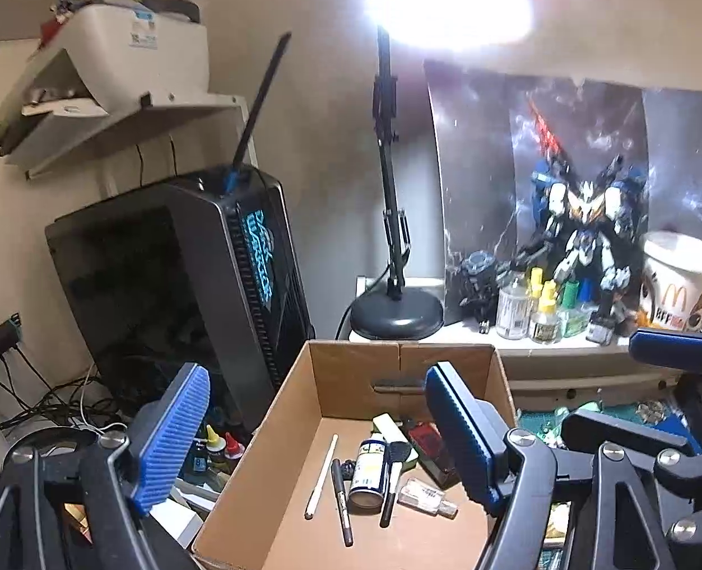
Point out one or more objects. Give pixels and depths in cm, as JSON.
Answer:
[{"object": "white stick", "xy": [322, 475], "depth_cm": 42.8}, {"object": "brush", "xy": [392, 481], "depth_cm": 39.3}, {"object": "black pen", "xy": [342, 502], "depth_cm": 38.0}]

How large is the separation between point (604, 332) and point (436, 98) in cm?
40.6

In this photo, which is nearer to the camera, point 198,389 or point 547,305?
point 198,389

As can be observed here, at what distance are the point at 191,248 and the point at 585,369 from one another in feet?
2.21

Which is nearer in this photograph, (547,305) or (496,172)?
(547,305)

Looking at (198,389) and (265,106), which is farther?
(265,106)

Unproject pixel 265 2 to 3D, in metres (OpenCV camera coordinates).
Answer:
(-0.146, -0.532, 0.476)

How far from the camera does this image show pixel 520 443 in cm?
7.4

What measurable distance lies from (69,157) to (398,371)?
690 mm

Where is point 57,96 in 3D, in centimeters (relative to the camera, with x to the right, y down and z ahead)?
(-37.6, -24.9, 27.8)

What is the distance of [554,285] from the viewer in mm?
422

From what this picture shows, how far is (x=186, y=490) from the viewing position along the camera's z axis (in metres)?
0.49

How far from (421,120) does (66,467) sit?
0.59m

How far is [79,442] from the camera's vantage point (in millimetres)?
377

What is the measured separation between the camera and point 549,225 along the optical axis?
0.47 meters

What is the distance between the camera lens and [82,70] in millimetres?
280

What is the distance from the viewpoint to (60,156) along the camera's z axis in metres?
0.41

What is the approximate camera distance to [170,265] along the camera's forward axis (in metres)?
0.43
